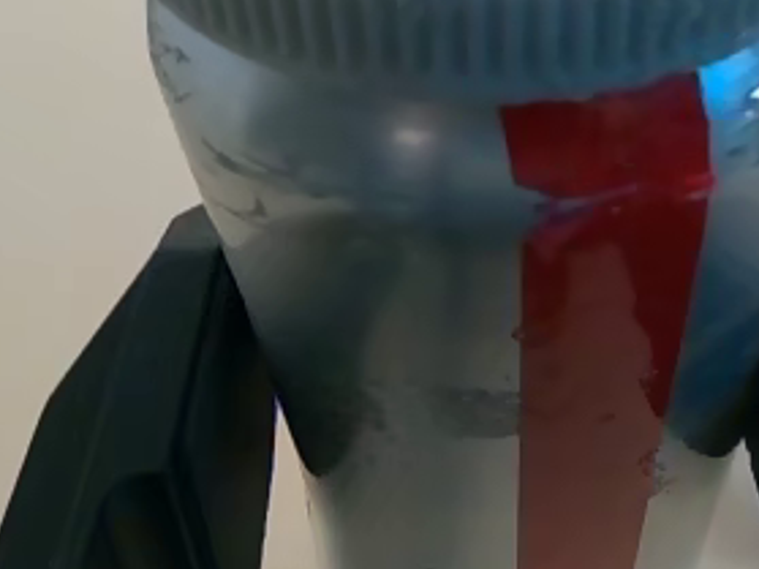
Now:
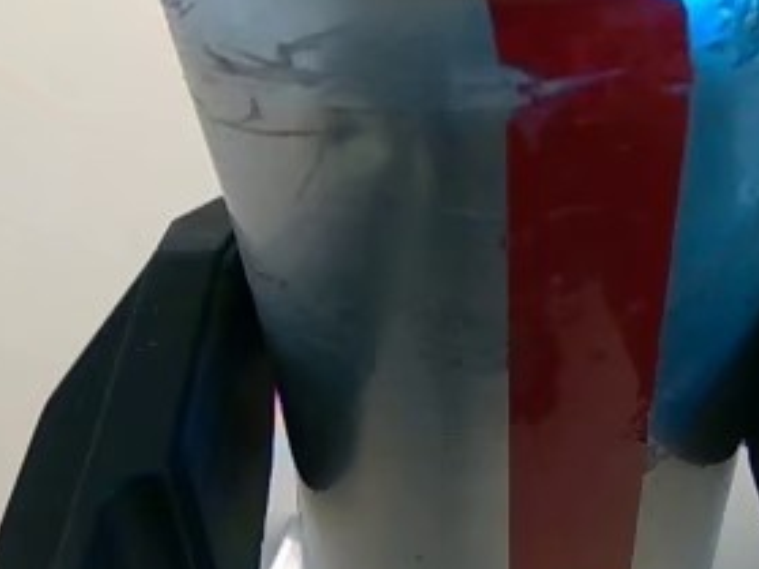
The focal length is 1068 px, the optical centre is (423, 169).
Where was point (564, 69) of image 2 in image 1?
moved
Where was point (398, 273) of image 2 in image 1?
moved
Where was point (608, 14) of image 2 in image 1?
moved
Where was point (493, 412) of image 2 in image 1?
moved
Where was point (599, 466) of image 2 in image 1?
on the gripper
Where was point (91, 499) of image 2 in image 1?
on the gripper
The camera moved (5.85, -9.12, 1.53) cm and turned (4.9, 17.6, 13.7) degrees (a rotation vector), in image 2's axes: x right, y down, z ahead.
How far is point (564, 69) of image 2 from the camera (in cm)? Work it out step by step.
In image 1: it moved, so can't triangulate
Estimated depth ≈ 7.2 cm
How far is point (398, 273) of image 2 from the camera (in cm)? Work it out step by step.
In image 1: it moved, so can't triangulate
Estimated depth ≈ 8.7 cm
